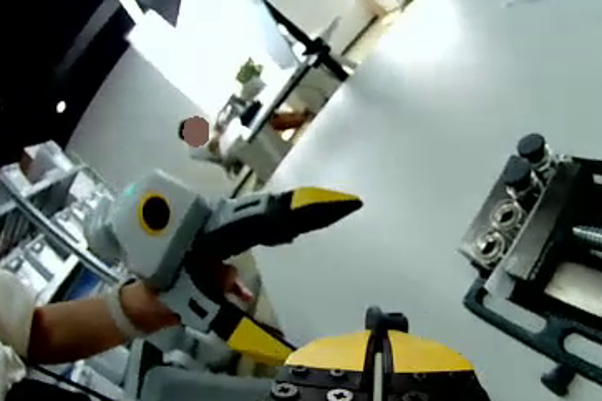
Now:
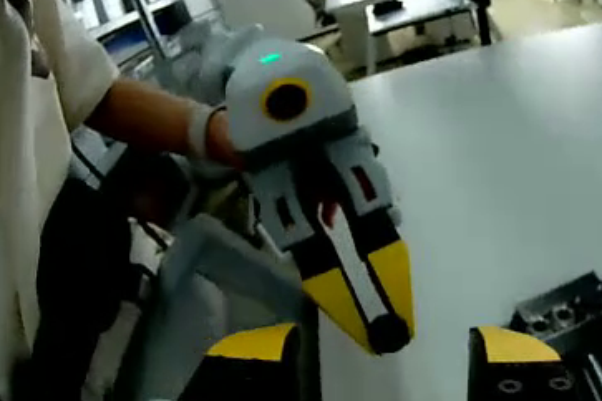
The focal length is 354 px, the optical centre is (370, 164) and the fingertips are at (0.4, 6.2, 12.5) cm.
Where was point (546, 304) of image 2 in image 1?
[485, 219]
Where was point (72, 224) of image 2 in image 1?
out of view
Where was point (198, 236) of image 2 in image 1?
[159, 382]
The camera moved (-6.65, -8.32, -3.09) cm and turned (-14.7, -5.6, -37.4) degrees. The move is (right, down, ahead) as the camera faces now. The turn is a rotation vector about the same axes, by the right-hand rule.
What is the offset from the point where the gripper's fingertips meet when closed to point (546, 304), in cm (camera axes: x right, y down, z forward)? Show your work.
Same point in image 1: (485, 219)
Lens distortion: too large to triangulate
Depth by eye ≈ 25.5 cm
Right of the camera ≈ 14.8 cm
Down from the camera ≈ 11.7 cm
Offset = (right, down, depth) - fingertips = (14.8, 11.7, 25.5) - (0.4, 6.2, 12.5) = (14.4, 5.5, 13.0) cm
Would the fingertips close on that exact spot? no
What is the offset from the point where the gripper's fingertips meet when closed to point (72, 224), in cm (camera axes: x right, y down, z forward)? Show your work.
Same point in image 1: out of view, so can't triangulate
Depth by eye ≈ 19.2 cm
Right of the camera ≈ -22.4 cm
Down from the camera ≈ 4.5 cm
Offset = (right, down, depth) - fingertips = (-22.4, 4.5, 19.2) - (0.4, 6.2, 12.5) = (-22.8, -1.7, 6.7) cm
Would the fingertips close on that exact spot? no
